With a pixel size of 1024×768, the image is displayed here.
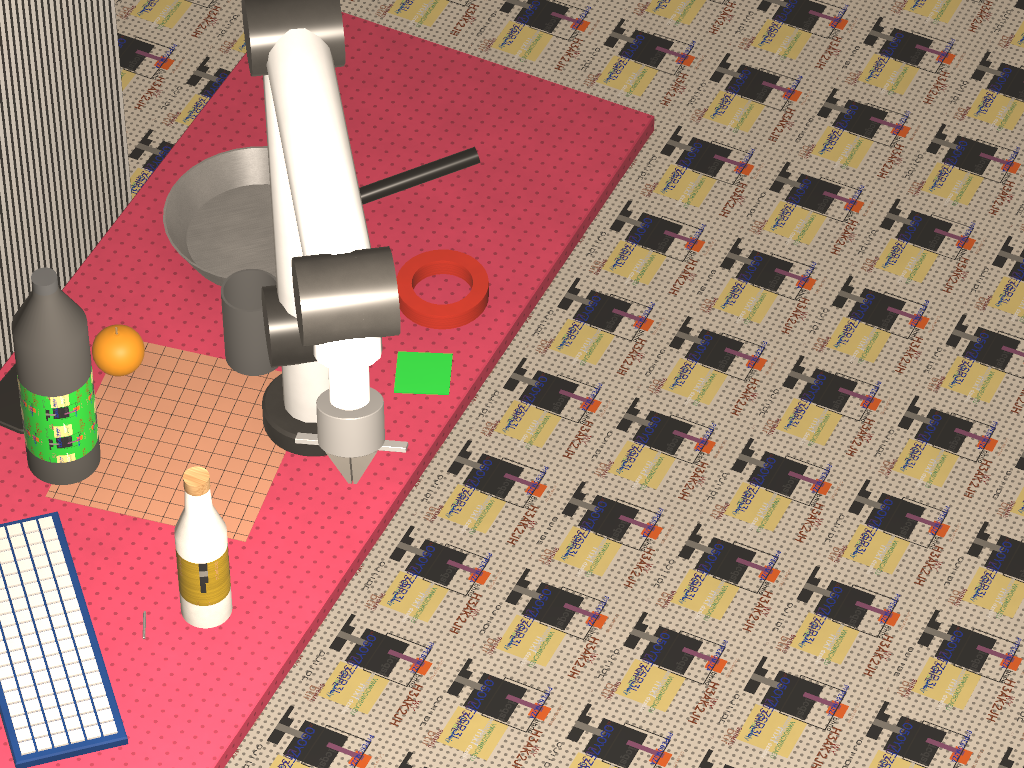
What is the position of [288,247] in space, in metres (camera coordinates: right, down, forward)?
(-0.258, -0.158, 5.234)

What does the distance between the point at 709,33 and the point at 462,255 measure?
1596 mm

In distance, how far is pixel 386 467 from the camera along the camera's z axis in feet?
17.808

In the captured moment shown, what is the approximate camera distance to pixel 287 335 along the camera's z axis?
17.406 ft

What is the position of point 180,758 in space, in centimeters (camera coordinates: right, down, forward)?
(-37.5, 42.4, 512.7)

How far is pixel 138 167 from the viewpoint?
22.749ft

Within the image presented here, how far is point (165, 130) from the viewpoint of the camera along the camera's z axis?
699.0 cm

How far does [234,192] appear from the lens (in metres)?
5.742

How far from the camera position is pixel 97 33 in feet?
20.261

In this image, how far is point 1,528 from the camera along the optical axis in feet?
17.520

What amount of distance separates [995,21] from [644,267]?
78.4 centimetres

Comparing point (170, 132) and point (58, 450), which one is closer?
point (58, 450)

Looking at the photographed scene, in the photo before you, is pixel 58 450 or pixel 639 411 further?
pixel 639 411

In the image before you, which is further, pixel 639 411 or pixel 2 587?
pixel 639 411

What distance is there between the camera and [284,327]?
530.4 centimetres

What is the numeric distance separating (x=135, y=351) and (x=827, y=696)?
1.242 meters

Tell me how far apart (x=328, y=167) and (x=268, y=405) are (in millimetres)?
612

